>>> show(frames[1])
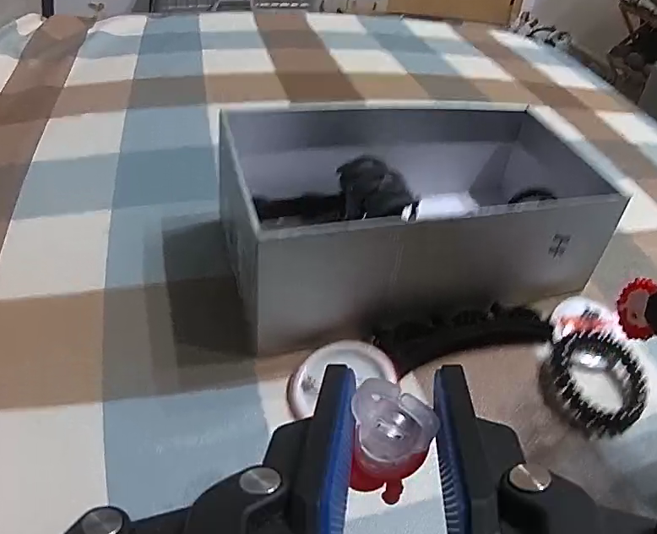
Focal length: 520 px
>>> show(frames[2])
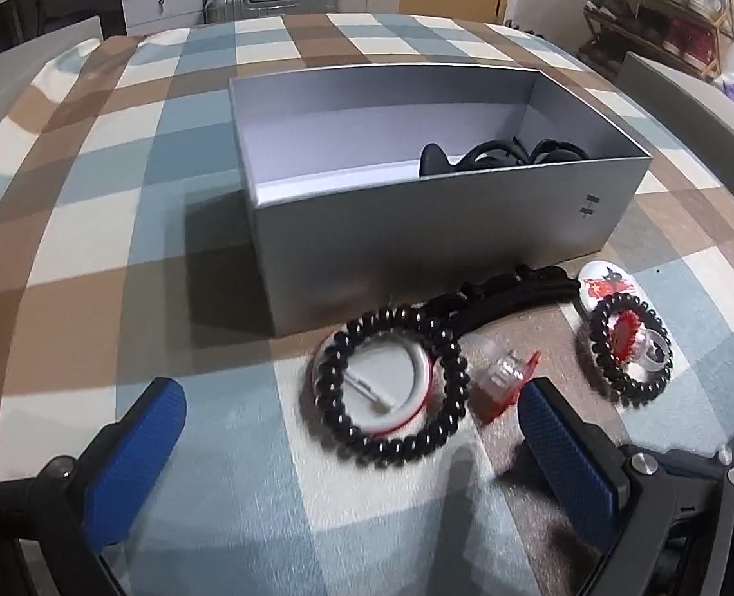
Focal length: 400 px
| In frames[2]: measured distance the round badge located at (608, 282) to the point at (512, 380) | 8.9 centimeters |
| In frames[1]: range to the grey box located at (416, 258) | 20.1 centimeters |
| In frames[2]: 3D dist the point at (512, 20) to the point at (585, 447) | 270.6 centimeters |
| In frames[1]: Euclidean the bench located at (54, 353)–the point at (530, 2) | 272.0 centimeters |
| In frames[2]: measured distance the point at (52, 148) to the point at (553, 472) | 36.4 centimeters |
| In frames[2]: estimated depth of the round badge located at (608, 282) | 17.1 centimeters |
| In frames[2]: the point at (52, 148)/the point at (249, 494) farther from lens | the point at (52, 148) |
